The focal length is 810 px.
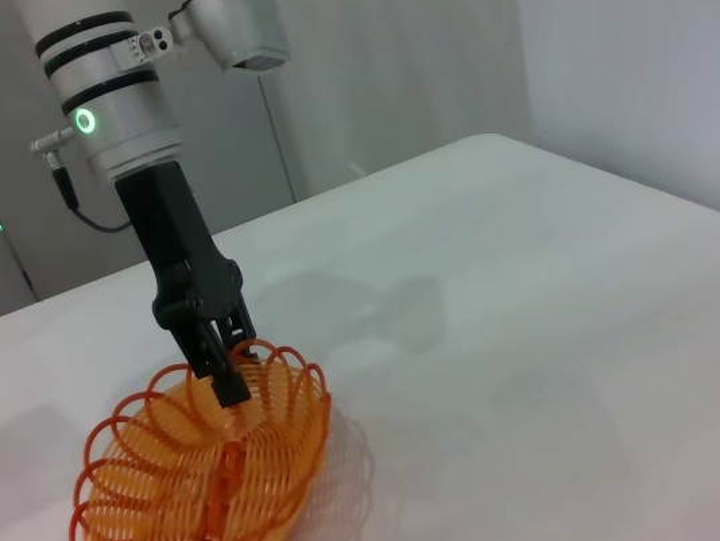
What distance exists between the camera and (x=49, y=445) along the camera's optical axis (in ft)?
1.850

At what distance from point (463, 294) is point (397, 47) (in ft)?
2.249

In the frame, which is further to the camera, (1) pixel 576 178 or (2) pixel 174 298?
(1) pixel 576 178

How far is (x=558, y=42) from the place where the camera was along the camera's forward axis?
0.813 metres

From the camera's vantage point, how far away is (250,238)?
806mm

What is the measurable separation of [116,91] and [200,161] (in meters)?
1.725

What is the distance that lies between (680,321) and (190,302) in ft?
1.059

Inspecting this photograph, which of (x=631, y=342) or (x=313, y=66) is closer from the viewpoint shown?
(x=631, y=342)

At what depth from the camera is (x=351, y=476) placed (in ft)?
1.564

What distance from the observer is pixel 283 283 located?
2.311 feet

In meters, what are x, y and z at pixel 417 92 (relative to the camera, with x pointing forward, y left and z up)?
(1.210, -0.084, 0.263)

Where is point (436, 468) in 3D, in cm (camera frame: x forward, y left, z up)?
(47.0, -4.4, -11.4)

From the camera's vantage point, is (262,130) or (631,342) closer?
(631,342)

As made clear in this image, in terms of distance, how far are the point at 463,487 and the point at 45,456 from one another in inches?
11.36

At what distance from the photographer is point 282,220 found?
0.827 m

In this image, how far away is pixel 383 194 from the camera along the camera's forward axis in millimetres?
835

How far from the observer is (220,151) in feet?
6.941
